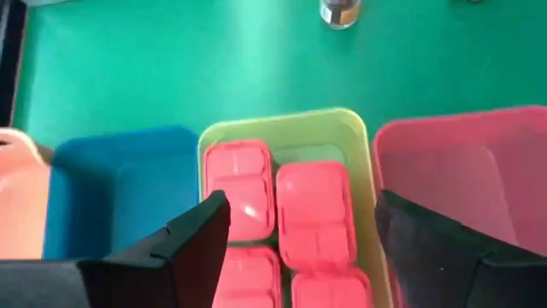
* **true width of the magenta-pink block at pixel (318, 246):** 46 mm
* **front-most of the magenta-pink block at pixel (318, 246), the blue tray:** the magenta-pink block
